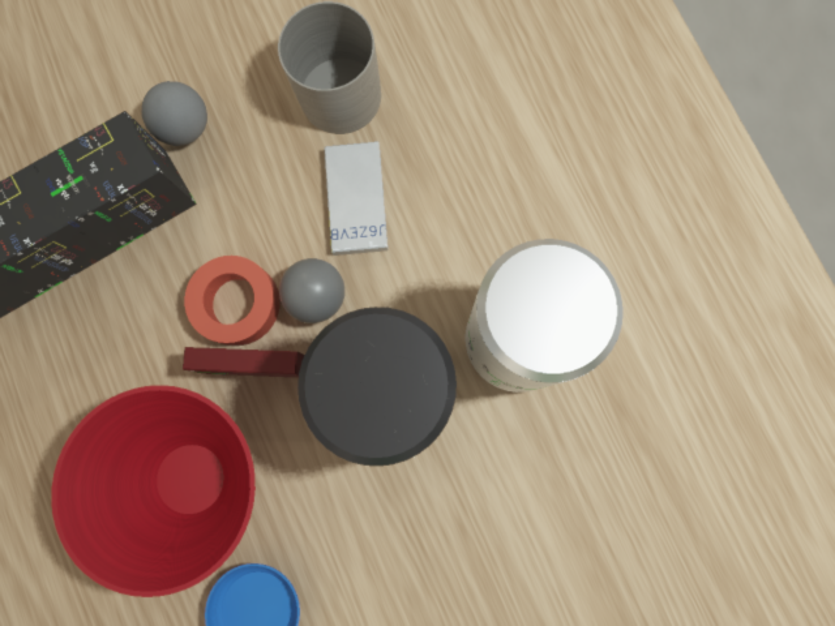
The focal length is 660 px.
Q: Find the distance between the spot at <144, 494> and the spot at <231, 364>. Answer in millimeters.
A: 98
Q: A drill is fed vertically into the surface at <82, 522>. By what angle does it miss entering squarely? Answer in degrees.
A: 60
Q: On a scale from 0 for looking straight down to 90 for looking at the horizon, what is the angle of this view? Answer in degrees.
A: 9
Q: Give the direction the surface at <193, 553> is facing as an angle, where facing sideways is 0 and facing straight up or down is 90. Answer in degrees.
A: 30
